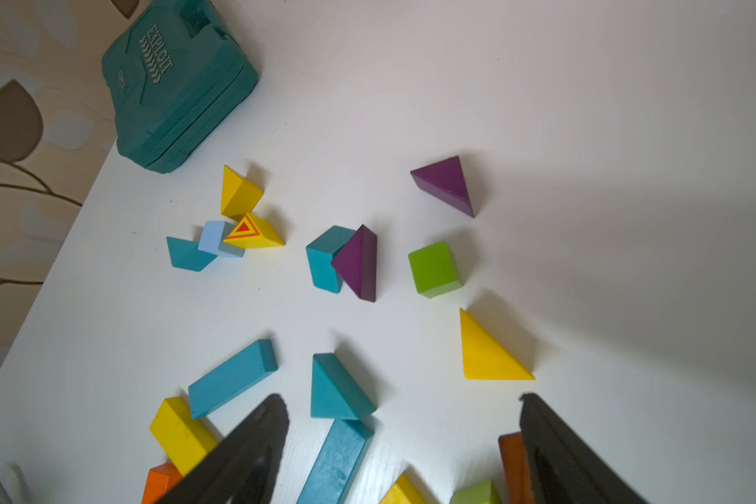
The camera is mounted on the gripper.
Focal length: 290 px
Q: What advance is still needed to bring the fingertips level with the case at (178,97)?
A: 315 millimetres
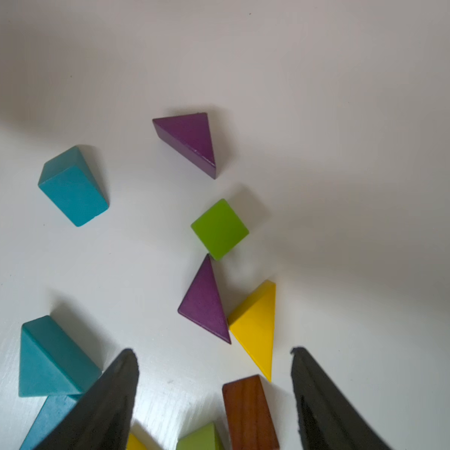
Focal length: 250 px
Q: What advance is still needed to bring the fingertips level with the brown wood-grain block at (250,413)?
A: 37 millimetres
